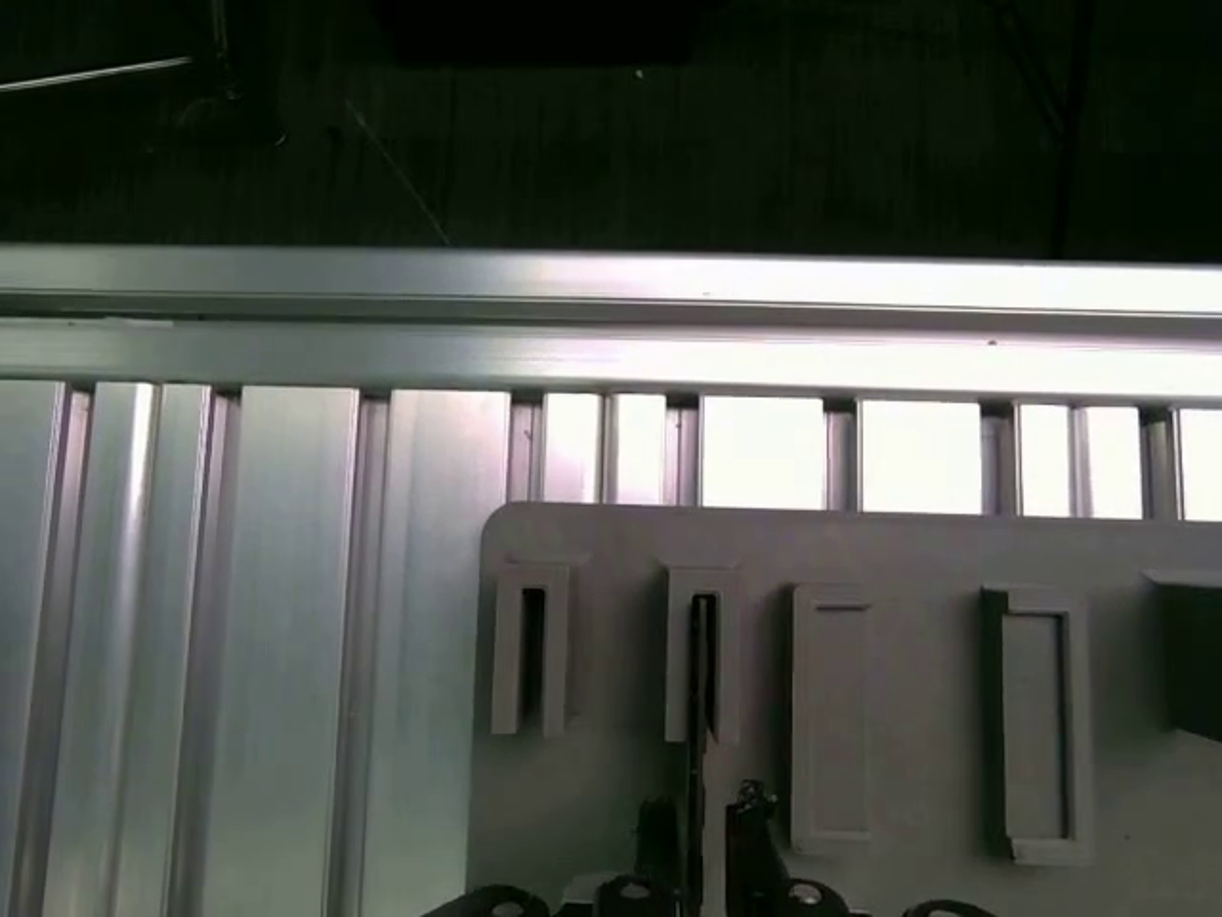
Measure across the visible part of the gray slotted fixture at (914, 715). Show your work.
Actual span ≈ 16.6 cm
Opposite edges: (477, 704), (1174, 722)
Apparent span = √((1174 − 477)² + (722 − 704)²) = 697 px
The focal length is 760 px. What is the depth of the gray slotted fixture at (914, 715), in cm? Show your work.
Distance from the camera = focal length × actual span ÷ apparent span = 760 × 16.6 ÷ 697 = 18.1 cm
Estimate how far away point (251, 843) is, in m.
0.182
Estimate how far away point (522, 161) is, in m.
0.983
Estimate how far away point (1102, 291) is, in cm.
19.0
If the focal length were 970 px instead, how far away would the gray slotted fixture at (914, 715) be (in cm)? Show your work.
Distance from the camera = focal length × actual span ÷ apparent span = 970 × 16.6 ÷ 697 = 23.1 cm
